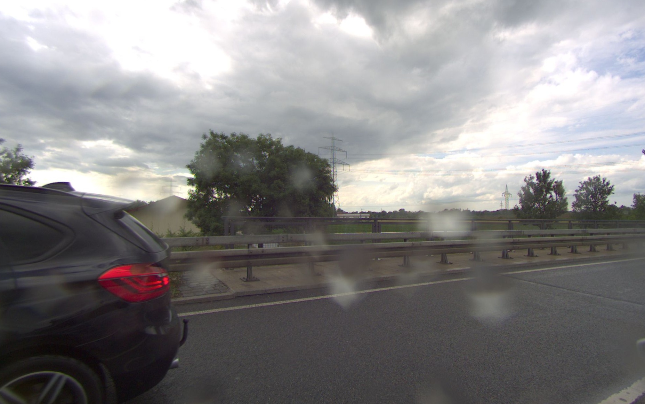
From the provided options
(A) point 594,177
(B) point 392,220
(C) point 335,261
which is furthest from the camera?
(A) point 594,177

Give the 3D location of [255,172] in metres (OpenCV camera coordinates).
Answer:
(-5.24, -2.16, 26.59)

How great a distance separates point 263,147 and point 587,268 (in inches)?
892

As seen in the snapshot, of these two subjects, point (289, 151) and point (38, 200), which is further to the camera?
point (289, 151)

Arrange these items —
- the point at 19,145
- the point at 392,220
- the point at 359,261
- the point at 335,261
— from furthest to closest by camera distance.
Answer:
1. the point at 19,145
2. the point at 392,220
3. the point at 335,261
4. the point at 359,261

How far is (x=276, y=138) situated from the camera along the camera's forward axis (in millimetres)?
29016

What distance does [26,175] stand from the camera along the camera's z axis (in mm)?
21755

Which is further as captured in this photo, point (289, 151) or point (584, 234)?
point (289, 151)

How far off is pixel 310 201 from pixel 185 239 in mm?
24520

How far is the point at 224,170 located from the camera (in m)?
25.1

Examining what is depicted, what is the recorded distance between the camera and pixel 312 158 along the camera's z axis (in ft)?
97.2

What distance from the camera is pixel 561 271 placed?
328 inches

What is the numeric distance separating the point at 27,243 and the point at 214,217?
1132 millimetres

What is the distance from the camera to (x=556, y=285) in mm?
6902

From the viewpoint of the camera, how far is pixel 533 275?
7739 millimetres

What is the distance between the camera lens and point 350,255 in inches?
292

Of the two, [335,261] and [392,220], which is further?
[392,220]

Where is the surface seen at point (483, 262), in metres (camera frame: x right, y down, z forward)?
(4.22, 1.52, 9.02)

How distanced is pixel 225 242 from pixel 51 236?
997 millimetres

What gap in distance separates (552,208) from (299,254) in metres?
49.2

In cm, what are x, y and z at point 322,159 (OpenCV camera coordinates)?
(0, -339, 2855)

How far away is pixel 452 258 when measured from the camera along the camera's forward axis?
9552 millimetres

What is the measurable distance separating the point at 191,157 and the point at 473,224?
78.6 feet
